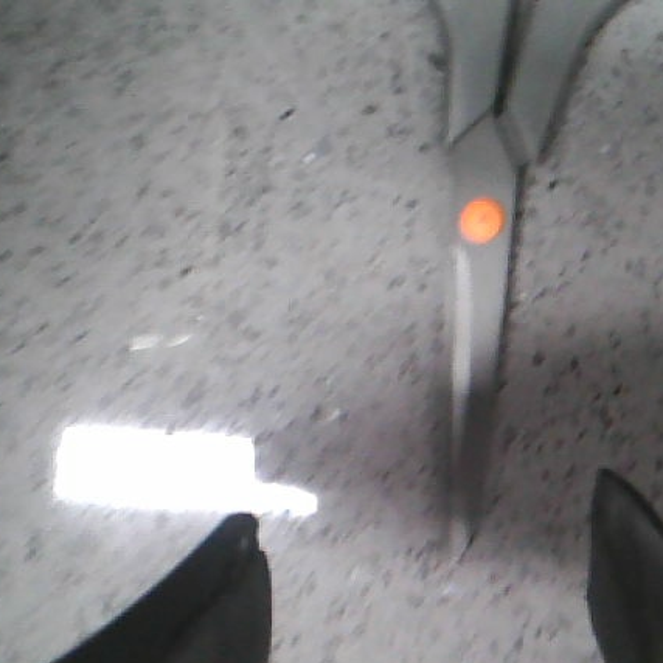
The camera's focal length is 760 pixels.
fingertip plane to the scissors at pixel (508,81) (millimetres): 92
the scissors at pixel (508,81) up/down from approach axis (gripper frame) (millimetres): 68 up
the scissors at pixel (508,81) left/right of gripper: right
